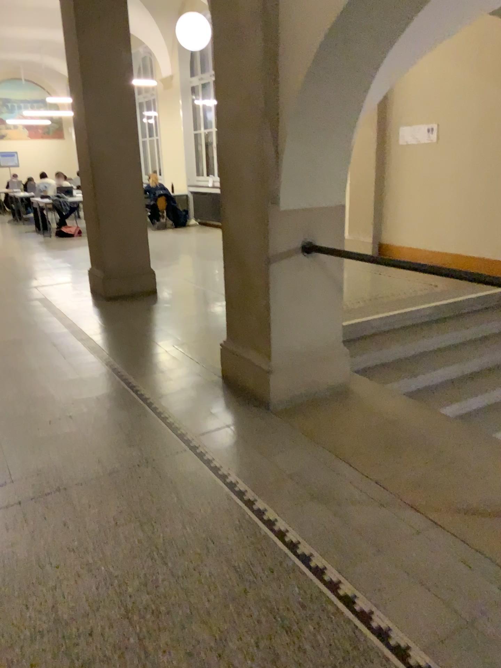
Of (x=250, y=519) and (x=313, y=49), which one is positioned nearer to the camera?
(x=250, y=519)

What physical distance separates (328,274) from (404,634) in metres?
2.04

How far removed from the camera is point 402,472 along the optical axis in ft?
8.40

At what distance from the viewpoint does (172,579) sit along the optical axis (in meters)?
1.96

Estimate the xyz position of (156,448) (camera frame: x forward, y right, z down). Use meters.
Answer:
(2.86, -0.48, 0.63)

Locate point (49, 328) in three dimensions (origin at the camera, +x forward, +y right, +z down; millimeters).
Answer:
(4859, -1755, 19)

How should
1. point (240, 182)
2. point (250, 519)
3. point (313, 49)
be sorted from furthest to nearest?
point (240, 182) → point (313, 49) → point (250, 519)

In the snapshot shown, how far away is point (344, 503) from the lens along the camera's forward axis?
234cm

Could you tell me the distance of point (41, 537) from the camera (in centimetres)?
221

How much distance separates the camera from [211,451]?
2.81 m

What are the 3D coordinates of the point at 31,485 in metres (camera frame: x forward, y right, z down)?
(2.59, -1.02, 0.74)

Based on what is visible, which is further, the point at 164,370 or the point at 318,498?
the point at 164,370

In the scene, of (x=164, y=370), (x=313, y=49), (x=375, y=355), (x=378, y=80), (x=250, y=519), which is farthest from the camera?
(x=375, y=355)

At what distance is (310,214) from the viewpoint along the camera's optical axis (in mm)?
3096

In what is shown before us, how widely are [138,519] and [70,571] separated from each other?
0.35 m

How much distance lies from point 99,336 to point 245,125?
2375 mm

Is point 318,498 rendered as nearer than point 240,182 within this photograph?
Yes

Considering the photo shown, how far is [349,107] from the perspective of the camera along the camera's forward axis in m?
2.86

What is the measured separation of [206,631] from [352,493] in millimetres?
919

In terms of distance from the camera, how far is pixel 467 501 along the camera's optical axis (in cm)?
233

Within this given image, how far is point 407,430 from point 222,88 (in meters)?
2.19

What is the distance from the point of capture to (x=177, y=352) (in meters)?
4.27

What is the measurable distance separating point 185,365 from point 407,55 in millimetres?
2405
